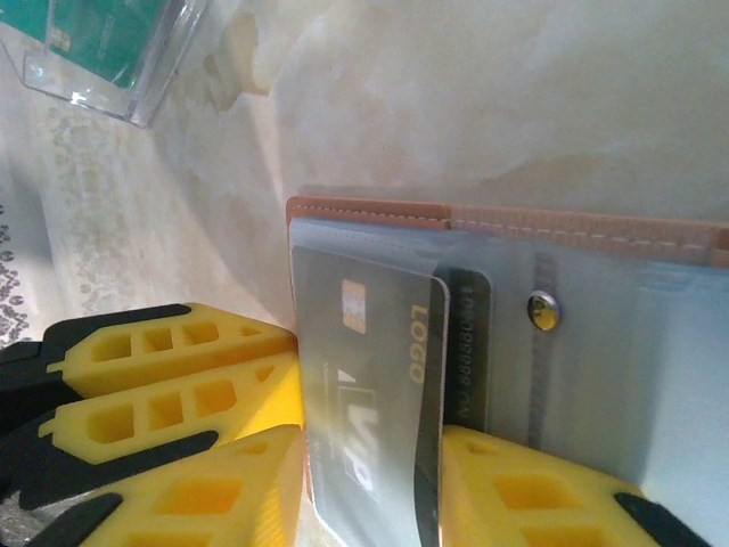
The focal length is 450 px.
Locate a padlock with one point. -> not in view
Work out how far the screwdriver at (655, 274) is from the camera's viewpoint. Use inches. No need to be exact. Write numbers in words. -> no screwdriver in view
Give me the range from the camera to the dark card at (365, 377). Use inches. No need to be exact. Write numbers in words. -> four inches
